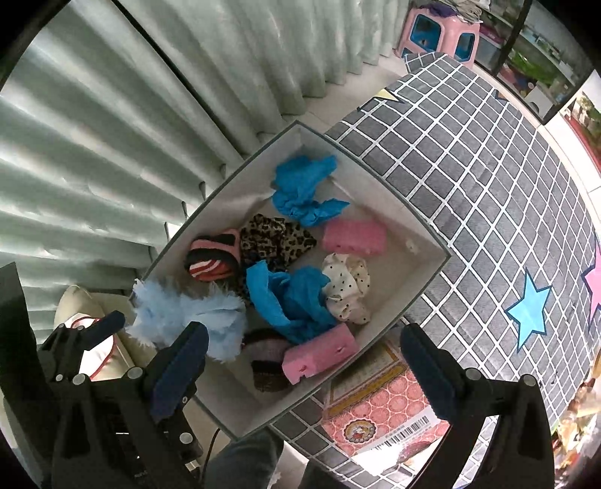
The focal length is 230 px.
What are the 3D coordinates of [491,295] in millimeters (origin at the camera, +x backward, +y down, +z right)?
(-241, 53, 263)

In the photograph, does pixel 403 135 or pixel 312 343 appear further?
pixel 403 135

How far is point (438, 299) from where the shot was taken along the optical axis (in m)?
0.254

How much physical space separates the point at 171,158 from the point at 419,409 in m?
0.882

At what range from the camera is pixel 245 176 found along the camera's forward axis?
0.222m

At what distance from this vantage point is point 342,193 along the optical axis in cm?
28.2

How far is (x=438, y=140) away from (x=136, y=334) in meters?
0.462

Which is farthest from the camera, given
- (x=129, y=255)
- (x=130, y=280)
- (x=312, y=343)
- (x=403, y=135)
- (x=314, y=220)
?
(x=130, y=280)

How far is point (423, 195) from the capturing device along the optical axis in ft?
0.887

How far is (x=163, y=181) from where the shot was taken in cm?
65.9

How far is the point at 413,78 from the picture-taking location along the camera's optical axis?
28.7 cm

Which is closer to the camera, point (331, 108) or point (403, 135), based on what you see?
point (403, 135)

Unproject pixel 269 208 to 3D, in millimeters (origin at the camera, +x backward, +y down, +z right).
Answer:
(-294, -63, -43)

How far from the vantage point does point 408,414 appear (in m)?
0.116

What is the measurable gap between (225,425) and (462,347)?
0.304 meters

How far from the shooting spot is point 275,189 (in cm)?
28.5

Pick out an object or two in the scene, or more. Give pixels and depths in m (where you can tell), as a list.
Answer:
- polka-dot cloth [347,288]: 0.213 m
- pink patterned carton [379,406]: 0.121 m
- cream cushion [124,357]
- grey checked bedcover [469,181]: 0.260 m

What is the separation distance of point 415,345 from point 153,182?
82.6 centimetres
